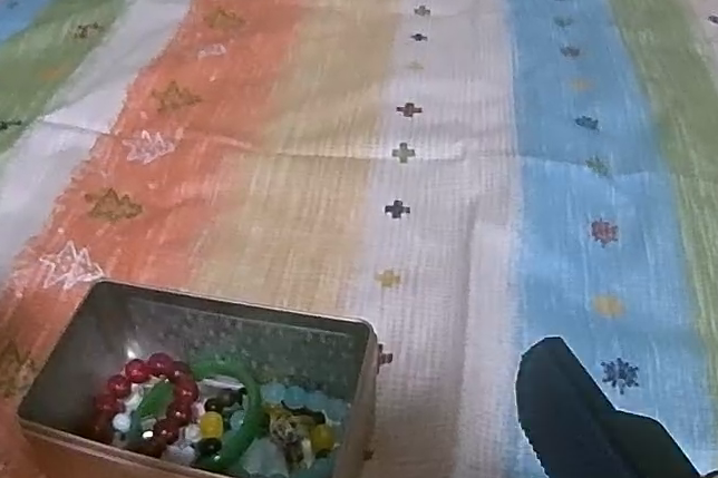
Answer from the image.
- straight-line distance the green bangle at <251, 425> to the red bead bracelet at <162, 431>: 4 cm
